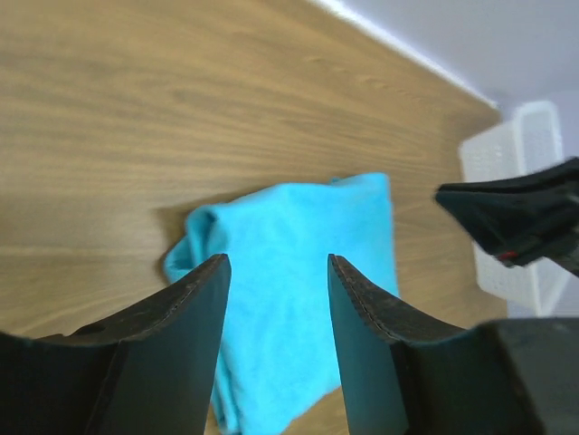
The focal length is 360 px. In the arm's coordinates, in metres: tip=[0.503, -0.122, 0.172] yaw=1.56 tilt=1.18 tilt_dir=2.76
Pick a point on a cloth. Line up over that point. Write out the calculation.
Cloth: at (278, 233)
Going straight down, the gripper lands at: (148, 268)
Error right in the image: about 0.118 m
Error up in the image: about 0.034 m
Image right, in the arm's axes = (cos(yaw), sin(yaw)) = (cos(1.56), sin(1.56)) = (0.011, 1.000)
Image up, in the arm's axes = (-sin(yaw), cos(yaw)) = (-1.000, 0.011)
Move = error right * image right + error up * image up = 0.118 * (0.011, 1.000) + 0.034 * (-1.000, 0.011) = (-0.033, 0.118) m
New position = tip + move = (0.503, -0.122) + (-0.033, 0.118) = (0.470, -0.004) m
Length of the move = sqrt((-0.033)^2 + 0.118^2) = 0.123 m
Lined up before the move (within 0.02 m)? 0.123 >= 0.02, so no
